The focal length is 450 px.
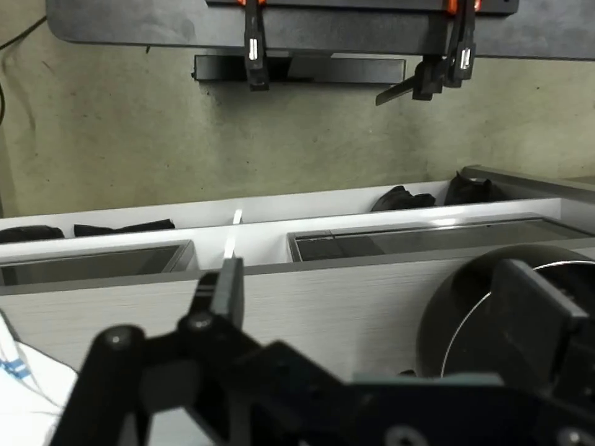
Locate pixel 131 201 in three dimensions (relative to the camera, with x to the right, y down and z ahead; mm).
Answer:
(-554, -71, 1500)

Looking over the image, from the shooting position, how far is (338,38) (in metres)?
0.470

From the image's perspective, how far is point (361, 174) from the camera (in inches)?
60.47

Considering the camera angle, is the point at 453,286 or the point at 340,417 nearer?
the point at 340,417

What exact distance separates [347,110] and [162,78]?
23.65 inches

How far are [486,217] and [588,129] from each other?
2.581 feet

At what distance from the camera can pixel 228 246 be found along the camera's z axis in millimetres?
1009

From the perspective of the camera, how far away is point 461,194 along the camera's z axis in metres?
1.281

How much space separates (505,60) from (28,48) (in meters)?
1.485

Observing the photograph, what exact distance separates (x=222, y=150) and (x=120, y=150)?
0.330 metres

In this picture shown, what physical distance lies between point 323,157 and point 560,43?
1057 mm

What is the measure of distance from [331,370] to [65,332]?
0.329 m

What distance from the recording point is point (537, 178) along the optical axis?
112.1cm

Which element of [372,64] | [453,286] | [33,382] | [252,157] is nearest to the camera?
[453,286]

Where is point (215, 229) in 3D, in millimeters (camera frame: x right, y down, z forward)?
(-182, 15, 1008)

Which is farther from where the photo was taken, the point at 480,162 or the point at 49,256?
the point at 480,162

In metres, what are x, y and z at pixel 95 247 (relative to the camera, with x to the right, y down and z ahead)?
(-0.452, 0.055, 1.003)

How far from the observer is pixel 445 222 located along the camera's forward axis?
0.992m

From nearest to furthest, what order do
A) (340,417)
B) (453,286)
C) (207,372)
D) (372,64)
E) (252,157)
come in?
1. (340,417)
2. (207,372)
3. (453,286)
4. (372,64)
5. (252,157)

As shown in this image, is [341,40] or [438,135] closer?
[341,40]

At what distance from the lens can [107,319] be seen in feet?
1.782

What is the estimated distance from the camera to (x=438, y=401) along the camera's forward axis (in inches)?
3.63

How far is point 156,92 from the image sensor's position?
1.433 meters
